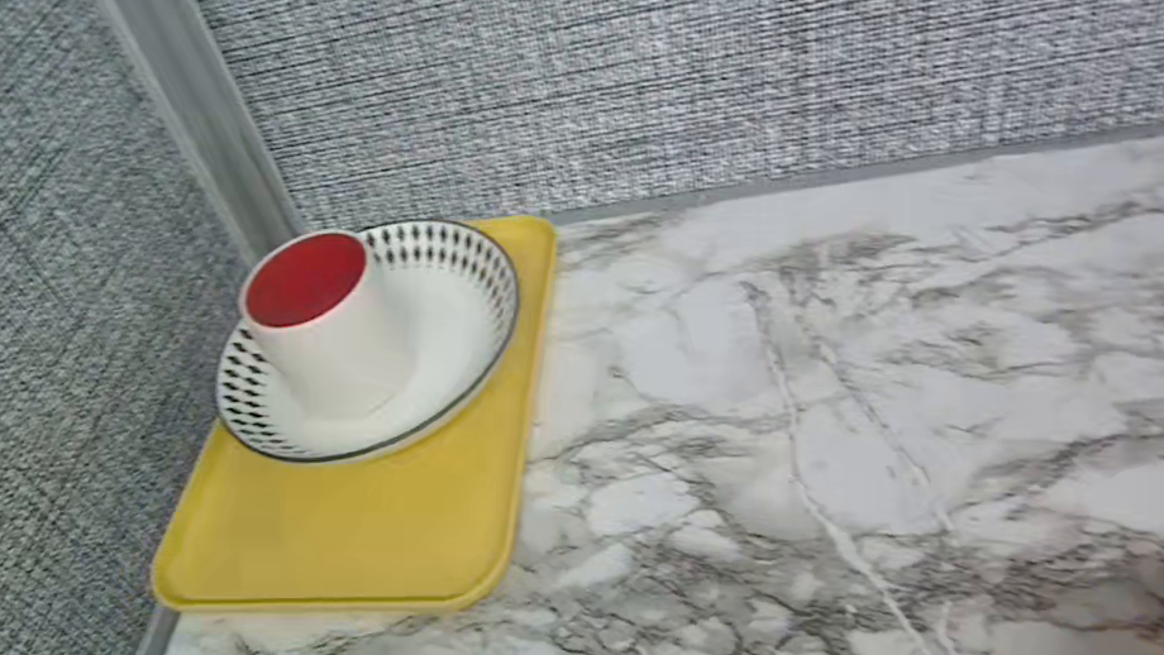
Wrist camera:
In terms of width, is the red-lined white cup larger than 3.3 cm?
Yes

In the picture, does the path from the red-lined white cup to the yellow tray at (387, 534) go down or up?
down

